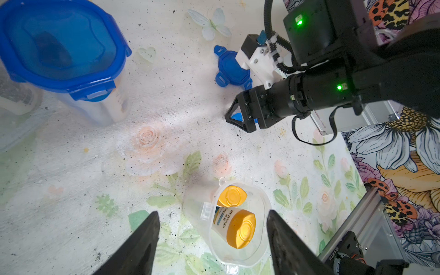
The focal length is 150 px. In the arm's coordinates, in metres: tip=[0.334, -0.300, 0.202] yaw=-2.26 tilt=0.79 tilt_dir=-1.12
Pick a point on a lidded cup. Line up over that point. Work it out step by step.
Lidded cup: at (61, 48)
Spot straight below the gripper: (171, 190)
Offset right in the picture ≈ -0.115 m
Offset up in the picture ≈ 0.120 m
Picture right, in the arm's axes = (cos(yaw), sin(yaw)) = (cos(-2.26), sin(-2.26)) = (-0.636, -0.772)
Picture up, in the arm's axes = (-sin(yaw), cos(yaw)) = (0.772, -0.636)
Move = offset right × picture right + offset up × picture up = -0.115 × (-0.636, -0.772) + 0.120 × (0.772, -0.636) = (0.166, 0.012) m
New position = tip + move = (0.334, -0.300) + (0.166, 0.012) = (0.500, -0.288) m
Distance to move = √(0.166² + 0.012²) = 0.166 m
Already lined up (within 0.02 m)? 0.166 ≥ 0.02, so no
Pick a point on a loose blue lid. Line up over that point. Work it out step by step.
Loose blue lid: at (232, 69)
Spot straight below the gripper: (171, 190)
Offset right in the picture ≈ 0.128 m
Offset up in the picture ≈ 0.258 m
Picture right, in the arm's axes = (cos(yaw), sin(yaw)) = (cos(-2.26), sin(-2.26)) = (-0.636, -0.772)
Picture up, in the arm's axes = (-sin(yaw), cos(yaw)) = (0.772, -0.636)
Move = offset right × picture right + offset up × picture up = 0.128 × (-0.636, -0.772) + 0.258 × (0.772, -0.636) = (0.118, -0.263) m
New position = tip + move = (0.334, -0.300) + (0.118, -0.263) = (0.452, -0.563) m
Distance to move = √(0.118² + (-0.263)²) = 0.288 m
Already lined up (within 0.02 m)? 0.288 ≥ 0.02, so no
